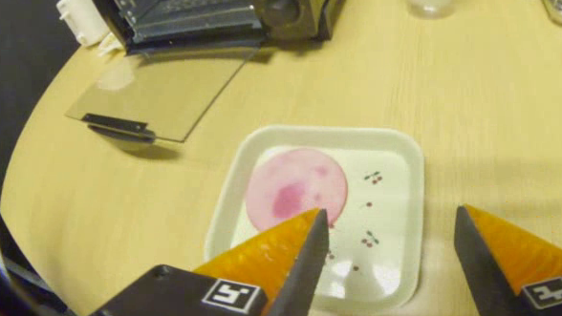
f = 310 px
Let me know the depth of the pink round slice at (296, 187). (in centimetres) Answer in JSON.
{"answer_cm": 21.9}

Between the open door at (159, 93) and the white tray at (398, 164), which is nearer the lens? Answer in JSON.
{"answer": "white tray"}

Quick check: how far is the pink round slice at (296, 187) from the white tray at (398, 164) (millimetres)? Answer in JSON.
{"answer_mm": 74}

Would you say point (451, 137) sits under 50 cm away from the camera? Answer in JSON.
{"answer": true}

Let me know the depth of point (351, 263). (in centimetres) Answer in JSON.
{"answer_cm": 17.9}

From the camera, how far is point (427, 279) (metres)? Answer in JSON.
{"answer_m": 0.156}

